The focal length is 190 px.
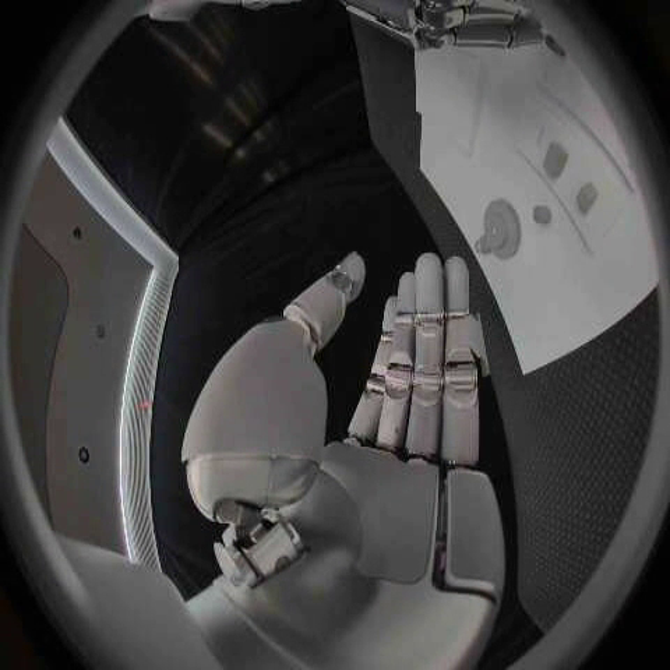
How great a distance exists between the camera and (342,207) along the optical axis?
0.842 metres

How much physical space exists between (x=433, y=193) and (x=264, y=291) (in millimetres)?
768

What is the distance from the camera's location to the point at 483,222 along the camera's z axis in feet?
0.545

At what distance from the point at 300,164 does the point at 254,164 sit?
0.283 metres

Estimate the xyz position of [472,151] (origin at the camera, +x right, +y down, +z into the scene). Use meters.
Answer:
(0.144, -0.159, 0.138)

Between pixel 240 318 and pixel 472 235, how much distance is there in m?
0.891

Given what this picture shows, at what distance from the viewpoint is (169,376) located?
91.9 cm

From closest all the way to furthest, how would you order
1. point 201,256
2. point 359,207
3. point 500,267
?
point 500,267 < point 359,207 < point 201,256

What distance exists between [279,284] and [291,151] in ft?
2.233

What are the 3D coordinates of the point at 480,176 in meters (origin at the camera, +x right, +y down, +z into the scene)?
(0.152, -0.136, 0.143)

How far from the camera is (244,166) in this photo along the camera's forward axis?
36.01 inches

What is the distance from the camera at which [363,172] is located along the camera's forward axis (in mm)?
864

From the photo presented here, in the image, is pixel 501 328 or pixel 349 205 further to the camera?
pixel 349 205

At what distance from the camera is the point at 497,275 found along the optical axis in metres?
0.172

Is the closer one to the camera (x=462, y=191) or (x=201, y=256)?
(x=462, y=191)

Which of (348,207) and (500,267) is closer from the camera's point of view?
(500,267)

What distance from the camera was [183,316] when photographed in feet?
3.288

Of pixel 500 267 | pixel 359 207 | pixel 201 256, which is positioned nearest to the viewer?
pixel 500 267

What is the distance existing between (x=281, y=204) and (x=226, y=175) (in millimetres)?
432

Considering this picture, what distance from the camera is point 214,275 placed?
38.70 inches

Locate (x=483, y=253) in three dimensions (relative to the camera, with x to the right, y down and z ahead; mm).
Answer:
(162, -74, 170)

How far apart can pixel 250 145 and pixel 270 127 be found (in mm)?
147

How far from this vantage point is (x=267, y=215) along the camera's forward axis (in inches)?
38.27
